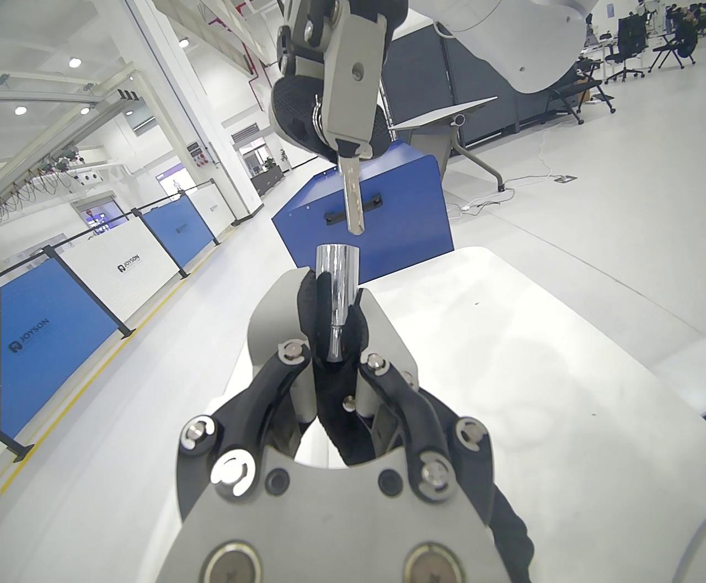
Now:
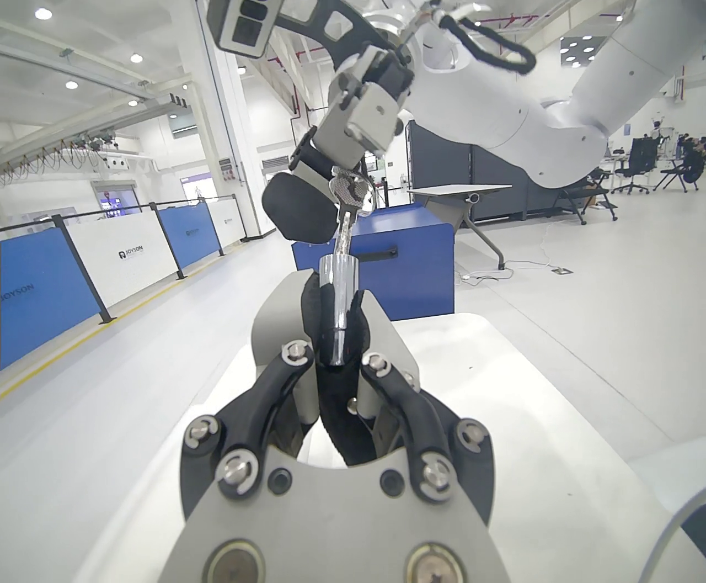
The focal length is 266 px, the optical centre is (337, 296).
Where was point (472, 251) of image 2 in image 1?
[468, 178]
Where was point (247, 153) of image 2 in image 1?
[213, 131]
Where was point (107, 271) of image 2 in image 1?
[113, 288]
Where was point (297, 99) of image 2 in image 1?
[250, 58]
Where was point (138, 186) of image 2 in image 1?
[117, 195]
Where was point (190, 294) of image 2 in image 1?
[197, 290]
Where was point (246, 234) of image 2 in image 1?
[235, 217]
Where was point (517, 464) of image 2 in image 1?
[535, 392]
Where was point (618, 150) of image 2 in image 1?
[605, 35]
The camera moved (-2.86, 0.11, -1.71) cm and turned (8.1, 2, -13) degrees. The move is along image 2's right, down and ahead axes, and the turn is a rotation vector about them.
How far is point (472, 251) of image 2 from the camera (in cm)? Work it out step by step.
In image 1: (468, 178)
Lens distortion: small
Without the rotation = (468, 178) rotated by (-8.1, -2, 13) degrees = (469, 251)
Parallax in x = 469 - 472 = -3 px, too small to triangulate
Depth ≈ 300.4 cm
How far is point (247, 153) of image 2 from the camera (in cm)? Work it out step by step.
In image 1: (213, 131)
Lens distortion: small
Without the rotation = (213, 131) rotated by (-8.1, -2, 13) degrees = (246, 155)
Parallax in y = 155 - 153 = 2 px, too small to triangulate
Depth ≈ 521.5 cm
